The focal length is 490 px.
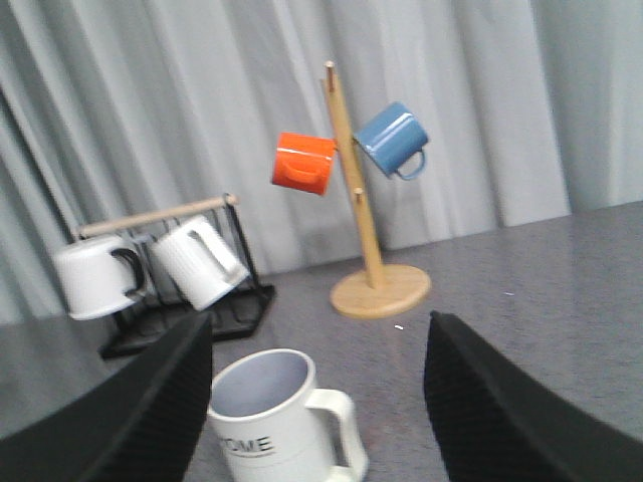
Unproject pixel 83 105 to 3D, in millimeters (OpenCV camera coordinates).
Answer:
(-383, -202, 815)

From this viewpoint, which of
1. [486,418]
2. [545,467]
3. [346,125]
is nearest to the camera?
[545,467]

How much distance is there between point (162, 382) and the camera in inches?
3.23

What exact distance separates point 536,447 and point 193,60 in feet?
2.56

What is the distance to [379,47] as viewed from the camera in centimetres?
71.0

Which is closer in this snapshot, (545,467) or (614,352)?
(545,467)

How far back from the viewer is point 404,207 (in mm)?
793

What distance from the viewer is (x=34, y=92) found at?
0.81 metres

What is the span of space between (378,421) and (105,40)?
67.6cm

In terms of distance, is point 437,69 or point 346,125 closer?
point 346,125

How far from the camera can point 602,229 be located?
0.68 meters

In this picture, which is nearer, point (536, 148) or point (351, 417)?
point (351, 417)

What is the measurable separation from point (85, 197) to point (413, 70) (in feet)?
1.93

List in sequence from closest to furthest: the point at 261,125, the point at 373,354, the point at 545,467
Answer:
the point at 545,467 → the point at 373,354 → the point at 261,125

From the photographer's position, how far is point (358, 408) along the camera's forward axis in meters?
0.47

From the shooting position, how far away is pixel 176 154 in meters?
0.81

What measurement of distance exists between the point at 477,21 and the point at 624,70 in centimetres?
20.4

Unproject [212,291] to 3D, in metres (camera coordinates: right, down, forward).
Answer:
(-0.133, 0.078, 0.621)

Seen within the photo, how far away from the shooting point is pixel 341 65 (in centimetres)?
73.6

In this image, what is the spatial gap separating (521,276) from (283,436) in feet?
1.32

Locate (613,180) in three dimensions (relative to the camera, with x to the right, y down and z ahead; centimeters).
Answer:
(42.7, -7.1, 72.2)

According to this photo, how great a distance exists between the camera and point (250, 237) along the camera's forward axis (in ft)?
2.83

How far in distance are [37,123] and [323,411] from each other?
0.73 meters
